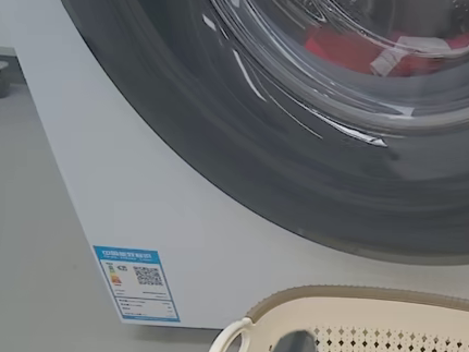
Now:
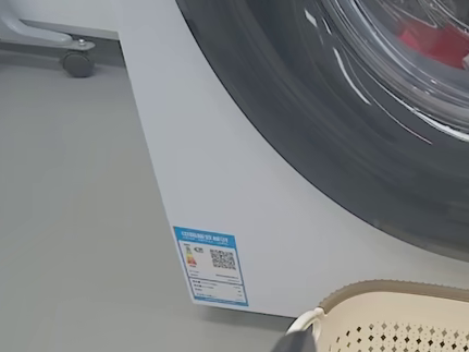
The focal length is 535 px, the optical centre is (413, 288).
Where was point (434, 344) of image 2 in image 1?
[369, 345]
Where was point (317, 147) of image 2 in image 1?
[229, 158]
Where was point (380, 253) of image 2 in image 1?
[304, 259]
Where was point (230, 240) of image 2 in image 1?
[153, 256]
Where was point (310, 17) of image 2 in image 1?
[212, 27]
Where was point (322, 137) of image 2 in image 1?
[234, 148]
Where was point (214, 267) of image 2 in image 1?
[140, 284]
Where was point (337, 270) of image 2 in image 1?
[264, 279]
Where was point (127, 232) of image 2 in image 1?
[51, 255]
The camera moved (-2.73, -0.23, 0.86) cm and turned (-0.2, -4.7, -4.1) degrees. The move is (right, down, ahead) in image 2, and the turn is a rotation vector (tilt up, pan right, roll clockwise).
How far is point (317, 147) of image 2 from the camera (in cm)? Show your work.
Match in image 1: (229, 158)
Lens distortion: small
Without the rotation = (229, 158) rotated by (0.2, 4.7, 4.1) degrees = (286, 148)
Parallax in x = 286 - 317 = -31 px
Pixels from centre = 286 - 413 = -127 px
Depth = (focal length · move right - pixels from centre · move ahead) / parallax = (535 · (-2.73) - (-127) · 0.86) / (-31) = (-1460.55 - (-109.22)) / (-31) = -1351.33 / (-31) = 43.6 cm
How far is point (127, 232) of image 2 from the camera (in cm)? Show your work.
Match in image 1: (51, 255)
Lens distortion: too large to triangulate
Depth ≈ 74.4 cm
